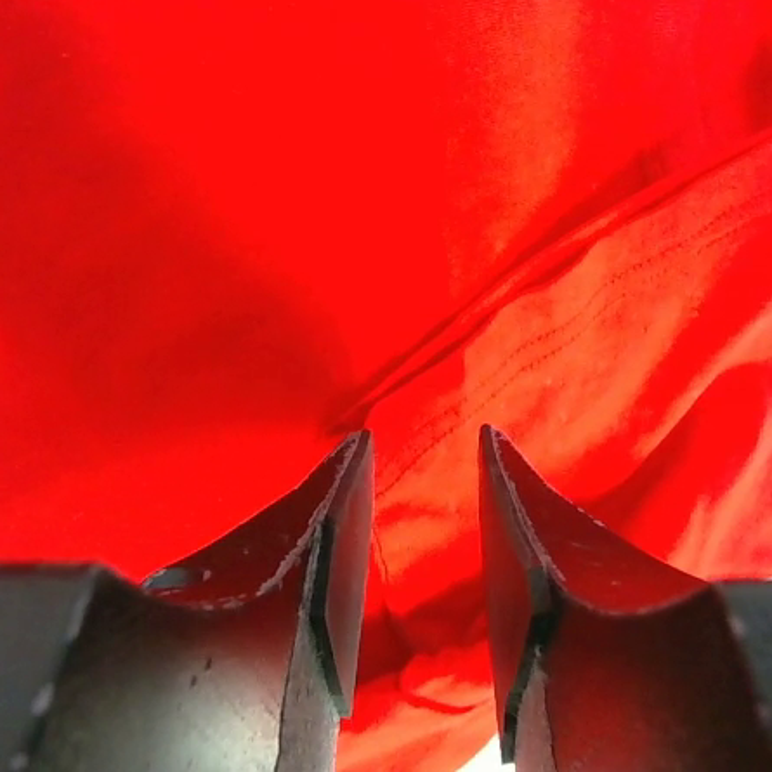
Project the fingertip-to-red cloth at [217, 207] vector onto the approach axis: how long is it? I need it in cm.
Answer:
1.8 cm
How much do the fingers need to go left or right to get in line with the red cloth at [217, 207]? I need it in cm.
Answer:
3.6 cm to the left
